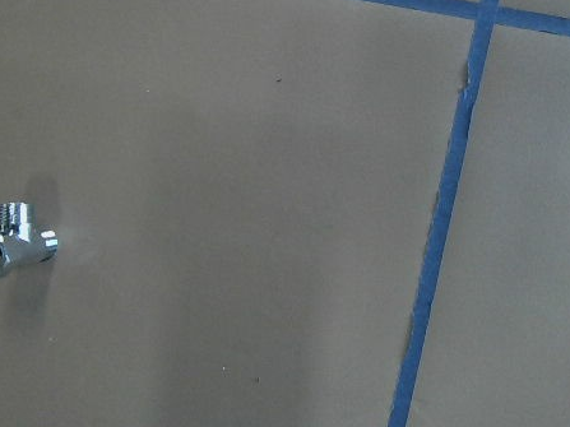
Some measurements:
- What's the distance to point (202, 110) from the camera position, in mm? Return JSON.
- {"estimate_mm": 355}
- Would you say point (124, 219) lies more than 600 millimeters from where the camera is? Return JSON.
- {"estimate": false}
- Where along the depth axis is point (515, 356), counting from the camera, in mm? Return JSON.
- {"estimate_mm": 338}
